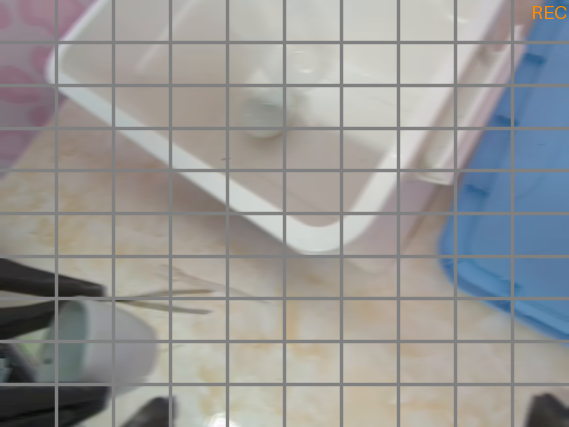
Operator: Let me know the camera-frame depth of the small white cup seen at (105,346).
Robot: 181 mm
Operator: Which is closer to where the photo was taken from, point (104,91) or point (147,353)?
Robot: point (147,353)
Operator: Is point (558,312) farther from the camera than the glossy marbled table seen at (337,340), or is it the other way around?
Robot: the glossy marbled table seen at (337,340)
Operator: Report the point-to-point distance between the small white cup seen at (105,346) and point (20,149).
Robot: 664 mm
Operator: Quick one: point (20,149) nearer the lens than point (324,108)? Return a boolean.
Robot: false
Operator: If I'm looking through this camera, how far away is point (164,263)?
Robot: 460 mm
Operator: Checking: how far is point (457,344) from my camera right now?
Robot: 304 mm
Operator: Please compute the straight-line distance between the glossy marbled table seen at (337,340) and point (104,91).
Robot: 304 mm
